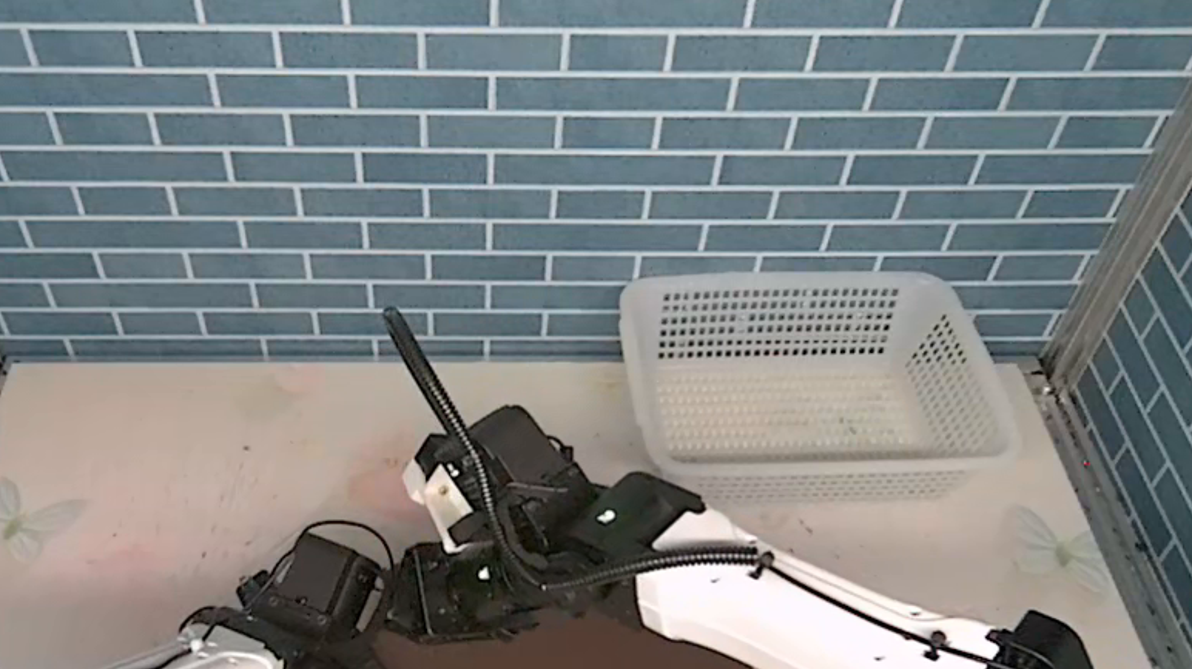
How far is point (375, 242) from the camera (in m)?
1.150
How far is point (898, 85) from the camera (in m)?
1.019
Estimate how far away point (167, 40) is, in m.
0.981
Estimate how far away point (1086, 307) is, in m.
1.191
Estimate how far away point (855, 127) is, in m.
1.045
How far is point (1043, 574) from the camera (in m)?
1.083
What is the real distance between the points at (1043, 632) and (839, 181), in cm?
67.5
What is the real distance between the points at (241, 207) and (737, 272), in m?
0.511
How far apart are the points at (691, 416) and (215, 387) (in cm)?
51.0
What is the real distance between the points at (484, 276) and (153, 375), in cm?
37.1
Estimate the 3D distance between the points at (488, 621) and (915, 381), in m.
0.654
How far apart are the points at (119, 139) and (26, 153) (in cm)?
9.5
